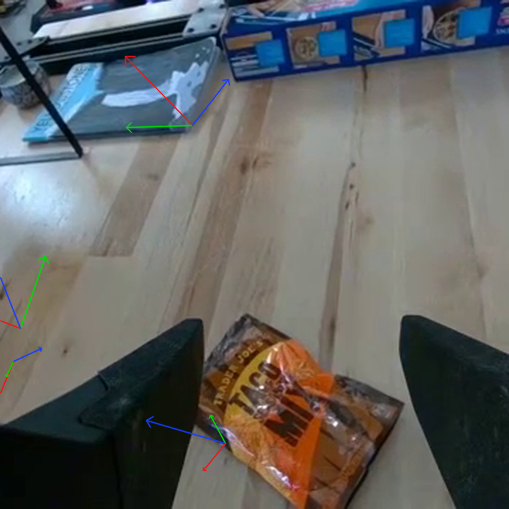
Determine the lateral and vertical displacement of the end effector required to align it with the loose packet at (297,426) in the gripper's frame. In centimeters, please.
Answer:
1 centimeter to the right and 12 centimeters down
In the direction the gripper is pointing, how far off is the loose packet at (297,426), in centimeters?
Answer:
11 centimeters
